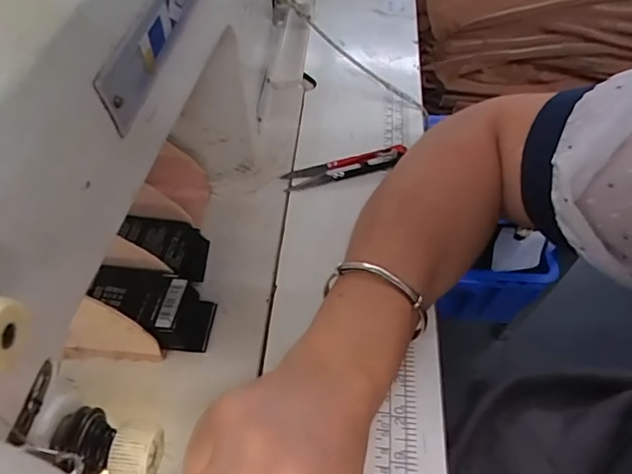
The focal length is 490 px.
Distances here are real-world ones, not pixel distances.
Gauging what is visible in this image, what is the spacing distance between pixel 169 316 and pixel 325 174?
0.175 meters

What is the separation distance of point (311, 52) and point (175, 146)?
0.161 meters

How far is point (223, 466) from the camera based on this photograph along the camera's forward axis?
19.8 cm

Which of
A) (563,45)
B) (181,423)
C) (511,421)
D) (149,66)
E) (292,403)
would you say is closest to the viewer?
(149,66)

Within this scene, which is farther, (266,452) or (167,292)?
(167,292)

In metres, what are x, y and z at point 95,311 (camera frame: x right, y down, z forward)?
(-0.122, 0.041, 0.273)

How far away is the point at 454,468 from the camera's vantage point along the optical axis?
0.413m

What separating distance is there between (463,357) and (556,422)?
659 millimetres

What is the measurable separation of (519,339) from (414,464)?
35.81 inches

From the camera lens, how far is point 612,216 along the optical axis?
28.5 centimetres

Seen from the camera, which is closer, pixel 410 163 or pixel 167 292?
pixel 167 292

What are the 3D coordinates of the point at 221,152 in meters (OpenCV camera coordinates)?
(-0.071, -0.064, 0.374)

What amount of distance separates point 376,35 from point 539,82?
0.204 meters

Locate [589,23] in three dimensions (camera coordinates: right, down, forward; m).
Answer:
(0.314, -0.244, 0.565)

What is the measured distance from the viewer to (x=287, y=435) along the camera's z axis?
200 millimetres

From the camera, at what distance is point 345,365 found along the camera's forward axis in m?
0.248

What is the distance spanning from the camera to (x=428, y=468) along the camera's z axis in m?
0.278

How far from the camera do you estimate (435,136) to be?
1.106 ft

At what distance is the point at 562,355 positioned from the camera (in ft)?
3.613

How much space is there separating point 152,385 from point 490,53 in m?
0.522

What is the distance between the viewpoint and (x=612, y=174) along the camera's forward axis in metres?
0.274

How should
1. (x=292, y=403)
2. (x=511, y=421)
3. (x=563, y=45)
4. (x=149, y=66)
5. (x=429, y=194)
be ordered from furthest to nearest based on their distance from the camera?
(x=563, y=45)
(x=511, y=421)
(x=429, y=194)
(x=292, y=403)
(x=149, y=66)

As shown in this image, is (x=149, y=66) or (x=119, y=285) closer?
(x=149, y=66)
